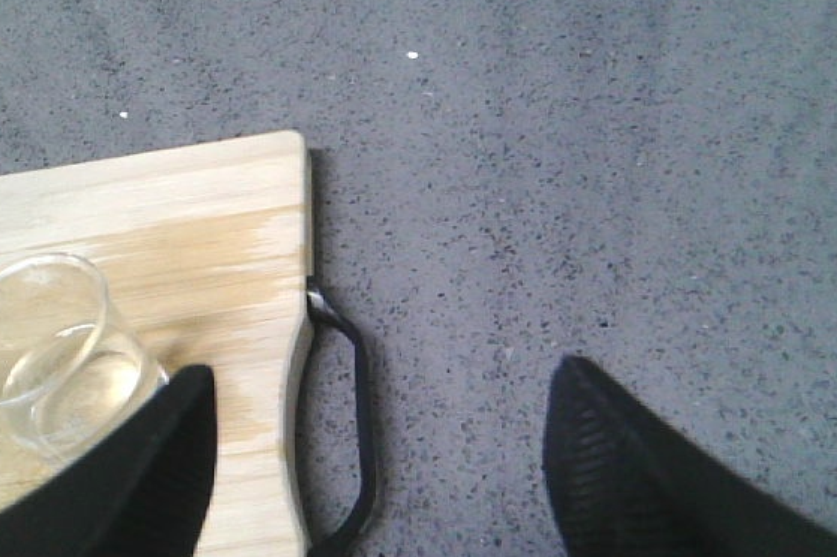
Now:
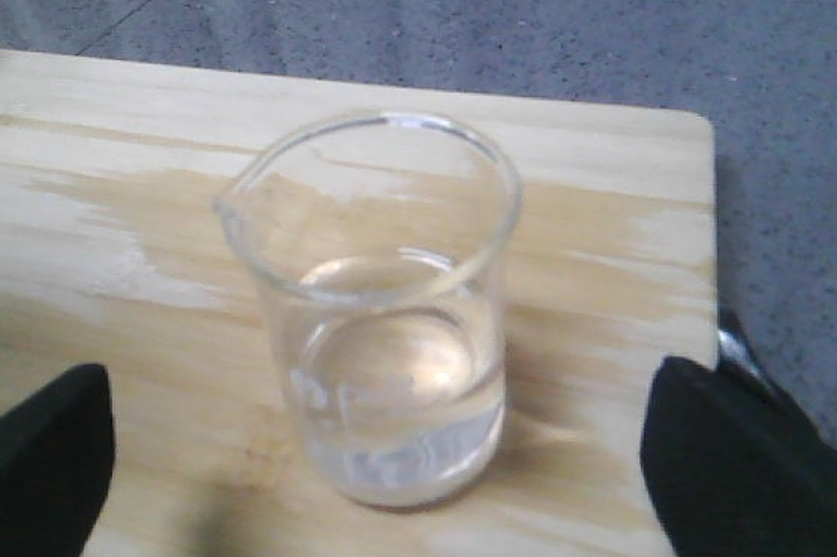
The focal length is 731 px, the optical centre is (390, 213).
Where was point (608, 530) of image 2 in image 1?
[241, 443]
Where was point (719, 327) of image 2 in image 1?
[307, 291]
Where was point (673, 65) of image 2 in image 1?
[291, 75]
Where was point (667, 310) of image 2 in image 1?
[273, 291]
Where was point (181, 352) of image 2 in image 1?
out of view
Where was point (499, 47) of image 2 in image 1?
[161, 89]
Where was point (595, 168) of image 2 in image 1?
[227, 196]
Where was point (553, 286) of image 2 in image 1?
[204, 298]
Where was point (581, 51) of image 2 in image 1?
[225, 78]
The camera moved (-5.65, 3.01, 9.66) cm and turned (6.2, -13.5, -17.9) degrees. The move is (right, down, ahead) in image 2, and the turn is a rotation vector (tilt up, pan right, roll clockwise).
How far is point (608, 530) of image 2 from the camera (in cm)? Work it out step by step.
Match in image 1: (241, 443)
Lens distortion: small
Corrected for the turn = (241, 443) rotated by (-6.2, 13.5, 17.9) degrees = (335, 492)
Parallax in x = 335 - 608 = -273 px
Pixels from centre = 335 - 390 = -55 px
Depth = (focal length * move right - pixels from centre * move ahead) / parallax = (731 * (-5.65) - (-55) * 9.66) / (-273) = (-4130.15 - (-531.3)) / (-273) = -3598.85 / (-273) = 13.2 cm
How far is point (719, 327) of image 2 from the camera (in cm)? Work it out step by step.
Match in image 1: (307, 291)
Lens distortion: small
Corrected for the turn = (307, 291) rotated by (-6.2, 13.5, 17.9) degrees = (445, 368)
Parallax in x = 445 - 719 = -274 px
Pixels from centre = 445 - 390 = 55 px
Depth = (focal length * move right - pixels from centre * move ahead) / parallax = (731 * (-5.65) - 55 * 9.66) / (-274) = (-4130.15 - 531.3) / (-274) = -4661.45 / (-274) = 17.0 cm
